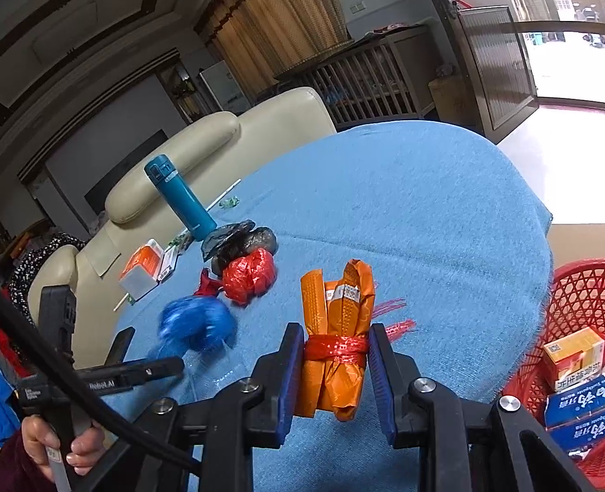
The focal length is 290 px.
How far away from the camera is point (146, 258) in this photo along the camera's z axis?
608 millimetres

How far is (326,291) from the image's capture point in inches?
4.90

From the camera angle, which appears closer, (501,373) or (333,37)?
(501,373)

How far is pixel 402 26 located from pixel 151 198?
2059 millimetres

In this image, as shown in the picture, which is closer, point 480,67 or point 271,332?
point 271,332

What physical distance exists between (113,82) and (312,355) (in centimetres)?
512.3

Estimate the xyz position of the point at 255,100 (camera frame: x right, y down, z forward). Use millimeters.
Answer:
(-788, -2309, 4109)

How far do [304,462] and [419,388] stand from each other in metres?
0.16

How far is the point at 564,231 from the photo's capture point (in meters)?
0.34

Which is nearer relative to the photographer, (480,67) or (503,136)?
(480,67)

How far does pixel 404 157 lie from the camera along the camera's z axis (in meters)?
0.47

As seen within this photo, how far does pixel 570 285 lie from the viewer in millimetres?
213

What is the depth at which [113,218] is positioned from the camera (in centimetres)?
75.7

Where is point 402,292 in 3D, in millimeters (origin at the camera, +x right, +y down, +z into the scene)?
(93, 43, 255)

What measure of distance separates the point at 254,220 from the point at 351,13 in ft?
9.07

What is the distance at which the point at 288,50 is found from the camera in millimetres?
2960

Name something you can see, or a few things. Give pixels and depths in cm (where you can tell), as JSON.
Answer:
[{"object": "orange box", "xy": [574, 357]}, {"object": "blue tablecloth", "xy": [397, 206], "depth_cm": 36.4}]

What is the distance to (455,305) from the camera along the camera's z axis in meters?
0.21
